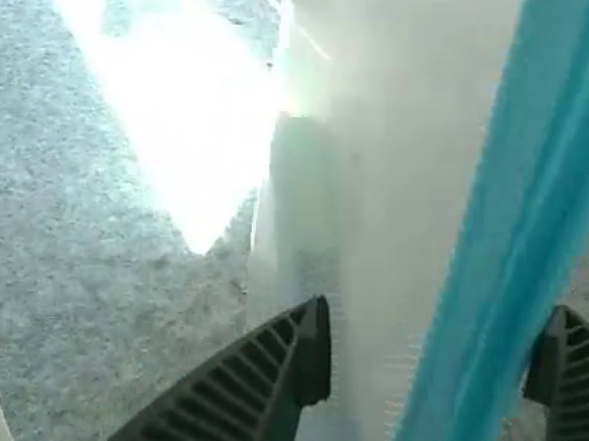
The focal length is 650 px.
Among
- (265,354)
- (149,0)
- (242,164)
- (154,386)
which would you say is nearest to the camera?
(265,354)

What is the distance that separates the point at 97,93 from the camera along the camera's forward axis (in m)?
0.498

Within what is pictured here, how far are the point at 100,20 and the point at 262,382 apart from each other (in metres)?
0.520

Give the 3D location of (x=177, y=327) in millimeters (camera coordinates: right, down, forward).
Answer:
(-63, 58, 369)

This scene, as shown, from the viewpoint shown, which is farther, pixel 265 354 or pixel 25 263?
pixel 25 263

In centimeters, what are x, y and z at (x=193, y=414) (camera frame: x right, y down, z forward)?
(-1.4, 2.7, 9.6)

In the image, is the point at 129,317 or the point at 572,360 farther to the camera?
the point at 129,317

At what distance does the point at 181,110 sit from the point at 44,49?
0.404 feet

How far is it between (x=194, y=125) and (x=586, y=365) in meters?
0.416

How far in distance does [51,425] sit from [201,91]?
272mm

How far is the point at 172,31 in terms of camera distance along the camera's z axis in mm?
565

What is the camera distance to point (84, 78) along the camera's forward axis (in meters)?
0.508

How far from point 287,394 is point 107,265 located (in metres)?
0.303

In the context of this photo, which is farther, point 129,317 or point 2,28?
point 2,28

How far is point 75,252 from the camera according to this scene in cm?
39.8

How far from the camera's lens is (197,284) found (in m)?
0.389

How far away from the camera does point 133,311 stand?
0.374 metres

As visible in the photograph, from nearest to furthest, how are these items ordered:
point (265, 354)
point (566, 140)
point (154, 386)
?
point (566, 140), point (265, 354), point (154, 386)

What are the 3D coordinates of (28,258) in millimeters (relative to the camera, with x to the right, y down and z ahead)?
(-148, 21, 392)

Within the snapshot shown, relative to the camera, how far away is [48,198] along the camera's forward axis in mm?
424

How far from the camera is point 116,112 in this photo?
48.7cm

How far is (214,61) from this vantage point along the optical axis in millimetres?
542

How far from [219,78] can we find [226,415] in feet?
1.494
